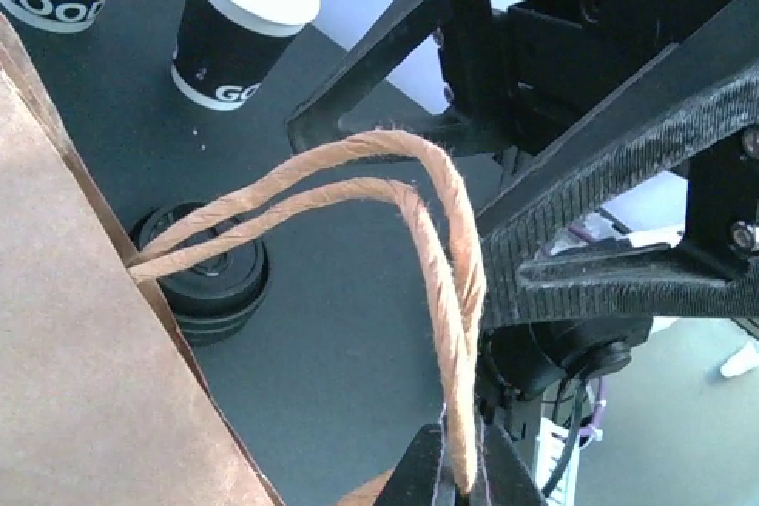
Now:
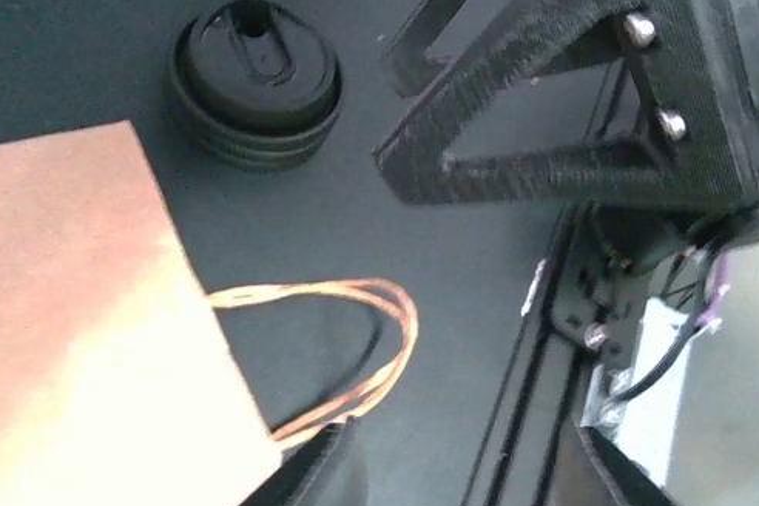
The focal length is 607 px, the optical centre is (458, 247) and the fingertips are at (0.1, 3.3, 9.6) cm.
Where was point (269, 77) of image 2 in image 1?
[208, 270]
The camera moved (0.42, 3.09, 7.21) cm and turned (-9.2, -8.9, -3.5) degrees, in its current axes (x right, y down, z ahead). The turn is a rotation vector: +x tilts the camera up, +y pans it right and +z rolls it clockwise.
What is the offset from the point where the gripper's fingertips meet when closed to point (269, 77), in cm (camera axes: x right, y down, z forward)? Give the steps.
Match in image 1: (208, 270)
Lens distortion: small
Corrected for the turn = (208, 270) rotated by (9.2, 8.9, 3.5) degrees = (313, 161)
Parallax in y = 161 - 77 = 84 px
Pixels from centre = 161 - 247 = -86 px
Depth = (focal length * move down - pixels from centre * move ahead) / parallax = (607 * 3.09 - (-86) * 7.21) / 84 = (1875.63 - (-620.06)) / 84 = 2495.69 / 84 = 29.7 cm
Right of the camera = (x - centre x) * depth / focal length = (269 - 458) * 29.7 / 607 = -9.2 cm
Down from the camera = (y - centre y) * depth / focal length = (77 - 247) * 29.7 / 607 = -8.3 cm
Offset = (right, down, depth) - fingertips = (-9.2, -8.3, 29.7) - (0.1, 3.3, 9.6) = (-9.3, -11.6, 20.1) cm
Between the fingers? no
